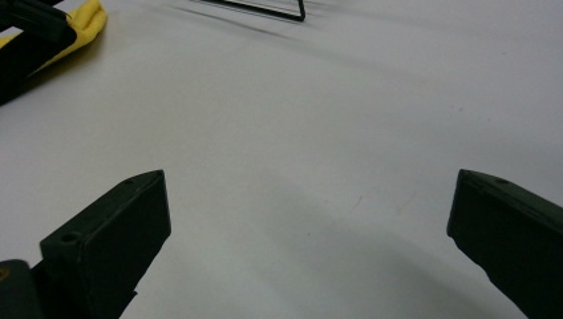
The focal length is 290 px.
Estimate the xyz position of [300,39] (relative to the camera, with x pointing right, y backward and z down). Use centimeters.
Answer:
(1.7, -24.7, -10.3)

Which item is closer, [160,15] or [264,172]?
[264,172]

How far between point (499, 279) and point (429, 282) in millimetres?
44

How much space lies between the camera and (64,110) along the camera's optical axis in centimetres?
26.6

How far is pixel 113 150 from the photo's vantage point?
213 mm

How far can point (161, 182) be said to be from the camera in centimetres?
8.4

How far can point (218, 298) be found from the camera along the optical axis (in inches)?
5.11

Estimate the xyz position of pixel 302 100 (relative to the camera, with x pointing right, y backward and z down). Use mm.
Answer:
(15, -199, -40)

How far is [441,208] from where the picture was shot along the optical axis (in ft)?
0.43

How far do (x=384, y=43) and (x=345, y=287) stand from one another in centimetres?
17.9

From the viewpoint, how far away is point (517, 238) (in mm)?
69

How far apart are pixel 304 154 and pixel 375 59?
0.317 ft

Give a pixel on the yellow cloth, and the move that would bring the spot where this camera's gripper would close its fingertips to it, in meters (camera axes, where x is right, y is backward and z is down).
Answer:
[89,20], offset (-0.241, -0.236, -0.175)

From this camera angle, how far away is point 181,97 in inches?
9.23

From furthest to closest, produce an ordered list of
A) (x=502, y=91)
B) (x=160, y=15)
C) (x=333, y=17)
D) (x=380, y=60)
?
(x=160, y=15), (x=333, y=17), (x=380, y=60), (x=502, y=91)

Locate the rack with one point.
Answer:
(266,7)

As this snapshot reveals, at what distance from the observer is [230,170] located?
17.4 centimetres

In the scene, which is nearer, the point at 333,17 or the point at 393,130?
the point at 393,130

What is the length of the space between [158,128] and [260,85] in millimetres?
83
